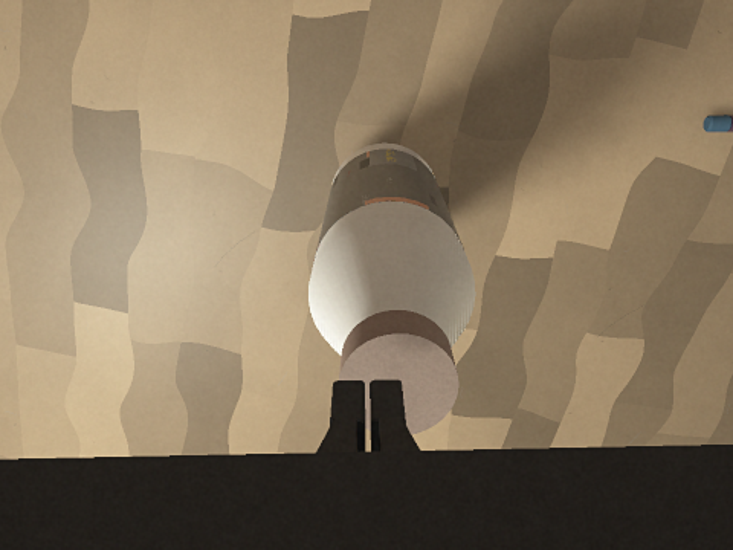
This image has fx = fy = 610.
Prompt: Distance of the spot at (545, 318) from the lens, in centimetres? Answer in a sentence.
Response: In this image, the depth of the spot at (545, 318) is roughly 34.1 centimeters.

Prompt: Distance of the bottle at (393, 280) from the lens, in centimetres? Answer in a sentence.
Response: In this image, the depth of the bottle at (393, 280) is roughly 17.2 centimeters.

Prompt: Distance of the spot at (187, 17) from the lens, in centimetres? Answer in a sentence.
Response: In this image, the depth of the spot at (187, 17) is roughly 28.3 centimeters.

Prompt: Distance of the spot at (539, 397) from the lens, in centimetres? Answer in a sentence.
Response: In this image, the depth of the spot at (539, 397) is roughly 36.2 centimeters.

